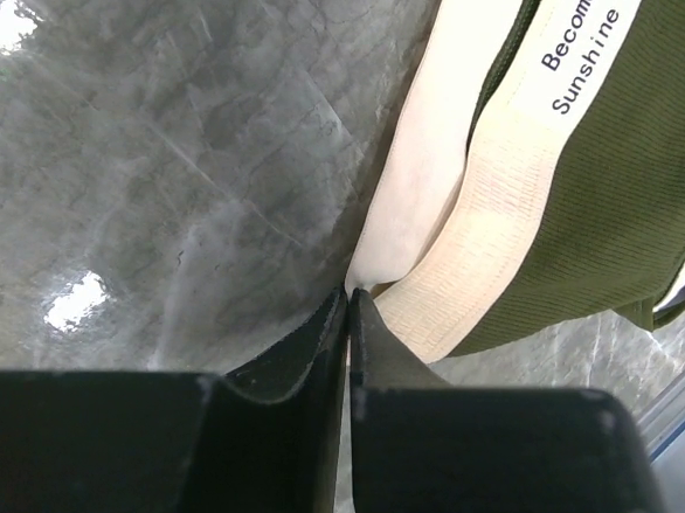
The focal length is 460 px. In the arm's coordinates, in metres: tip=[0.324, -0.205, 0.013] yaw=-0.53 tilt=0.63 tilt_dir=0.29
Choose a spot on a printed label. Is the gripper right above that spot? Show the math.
Printed label: at (573, 54)
Spot straight below the gripper: (344, 291)
Error right in the image ≈ 0.075 m
Error up in the image ≈ 0.073 m
Image right, in the arm's axes = (cos(yaw), sin(yaw)) = (cos(-0.53), sin(-0.53)) = (0.863, -0.506)
Image up, in the arm's axes = (-sin(yaw), cos(yaw)) = (0.506, 0.863)
Move = error right × image right + error up × image up = 0.075 × (0.863, -0.506) + 0.073 × (0.506, 0.863) = (0.102, 0.025) m
New position = tip + move = (0.324, -0.205) + (0.102, 0.025) = (0.426, -0.180) m
Length of the move = √(0.102² + 0.025²) = 0.105 m
Lined up (within 0.02 m)? 0.105 ≥ 0.02, so no
